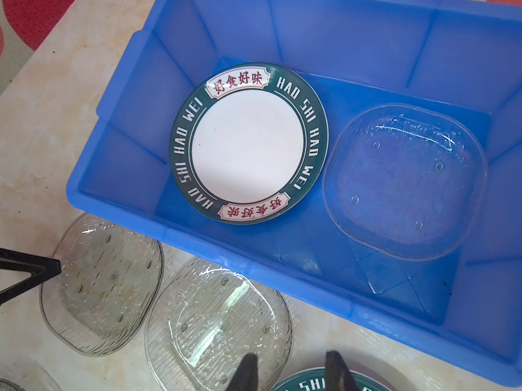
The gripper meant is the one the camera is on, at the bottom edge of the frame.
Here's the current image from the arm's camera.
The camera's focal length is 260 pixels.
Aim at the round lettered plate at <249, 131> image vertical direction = up
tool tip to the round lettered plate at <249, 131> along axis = 0.25 m
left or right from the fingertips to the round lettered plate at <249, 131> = left
